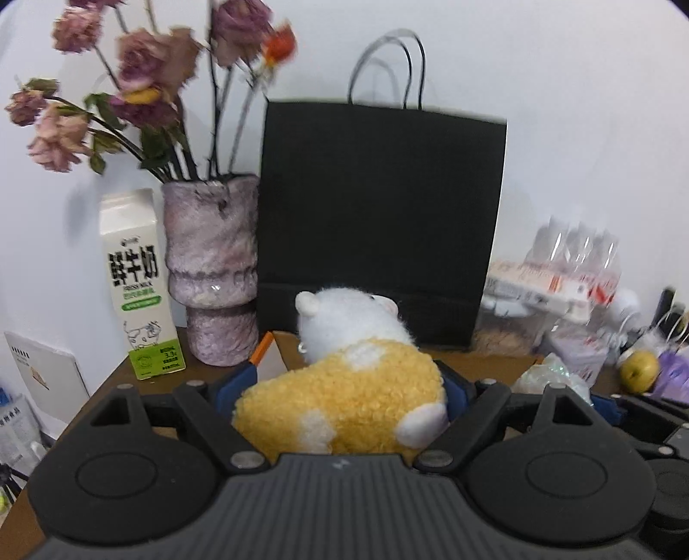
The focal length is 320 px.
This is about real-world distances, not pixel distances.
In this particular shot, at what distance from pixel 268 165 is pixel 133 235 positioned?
16.8 cm

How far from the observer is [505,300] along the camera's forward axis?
0.344 m

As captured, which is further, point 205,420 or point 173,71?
point 173,71

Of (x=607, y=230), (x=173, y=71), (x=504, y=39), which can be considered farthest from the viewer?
(x=607, y=230)

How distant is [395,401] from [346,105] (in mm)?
284

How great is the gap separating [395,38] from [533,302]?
0.384 meters

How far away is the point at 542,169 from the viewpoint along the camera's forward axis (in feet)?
1.264

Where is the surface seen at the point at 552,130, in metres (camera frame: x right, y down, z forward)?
(0.313, -0.233, 0.361)

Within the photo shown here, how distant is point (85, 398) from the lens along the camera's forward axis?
62.5 centimetres

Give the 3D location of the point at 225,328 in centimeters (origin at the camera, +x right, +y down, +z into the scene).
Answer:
(-14.7, 5.1, 38.2)

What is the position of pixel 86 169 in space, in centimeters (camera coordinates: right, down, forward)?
(-45.9, -21.2, 41.1)

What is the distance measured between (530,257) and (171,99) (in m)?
0.502

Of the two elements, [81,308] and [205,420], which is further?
[81,308]

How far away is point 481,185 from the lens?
29.1cm

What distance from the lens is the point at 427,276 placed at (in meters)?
0.336

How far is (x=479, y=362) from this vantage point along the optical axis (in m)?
0.340

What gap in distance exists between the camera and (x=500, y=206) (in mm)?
413

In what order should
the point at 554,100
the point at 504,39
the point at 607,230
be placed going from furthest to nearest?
the point at 607,230
the point at 554,100
the point at 504,39

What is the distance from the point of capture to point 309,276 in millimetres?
346

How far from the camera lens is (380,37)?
334mm

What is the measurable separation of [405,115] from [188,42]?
21.5 centimetres

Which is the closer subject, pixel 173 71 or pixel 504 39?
pixel 173 71

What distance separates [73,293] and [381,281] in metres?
0.638
